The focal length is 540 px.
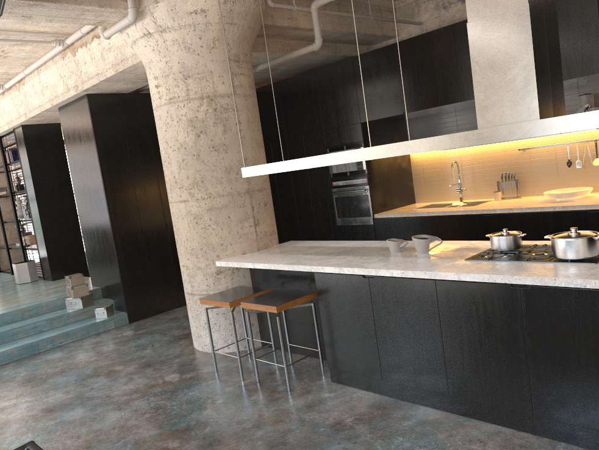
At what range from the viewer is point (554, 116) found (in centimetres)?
321

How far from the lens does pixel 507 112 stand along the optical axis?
3.19 metres

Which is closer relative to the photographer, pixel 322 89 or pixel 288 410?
pixel 288 410

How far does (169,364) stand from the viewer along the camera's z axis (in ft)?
17.4

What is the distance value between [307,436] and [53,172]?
719 centimetres

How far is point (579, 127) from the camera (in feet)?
9.39

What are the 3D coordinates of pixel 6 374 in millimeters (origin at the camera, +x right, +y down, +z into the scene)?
(-3121, 1591, 5743)

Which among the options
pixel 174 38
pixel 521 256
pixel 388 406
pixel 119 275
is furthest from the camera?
pixel 119 275

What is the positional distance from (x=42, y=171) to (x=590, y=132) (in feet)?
26.1

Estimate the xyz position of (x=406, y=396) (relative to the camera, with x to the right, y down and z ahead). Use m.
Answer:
(0.75, 1.20, 3.78)

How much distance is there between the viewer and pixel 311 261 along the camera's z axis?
444 centimetres

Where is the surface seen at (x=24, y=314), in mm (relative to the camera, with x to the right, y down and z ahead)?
(-3528, 1151, 6928)

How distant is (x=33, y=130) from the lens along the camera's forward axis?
874 cm

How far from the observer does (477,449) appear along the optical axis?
3.07 metres

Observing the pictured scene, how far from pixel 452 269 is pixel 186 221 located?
2.87 m

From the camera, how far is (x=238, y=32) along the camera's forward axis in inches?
206

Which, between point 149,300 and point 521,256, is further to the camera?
point 149,300

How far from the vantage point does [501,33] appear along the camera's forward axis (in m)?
3.14

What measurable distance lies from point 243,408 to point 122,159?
428cm

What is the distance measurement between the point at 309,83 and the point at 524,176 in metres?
3.13

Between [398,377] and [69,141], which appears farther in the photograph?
[69,141]

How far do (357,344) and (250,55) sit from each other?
10.5ft

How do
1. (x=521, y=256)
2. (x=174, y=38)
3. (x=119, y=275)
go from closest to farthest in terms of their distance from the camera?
1. (x=521, y=256)
2. (x=174, y=38)
3. (x=119, y=275)
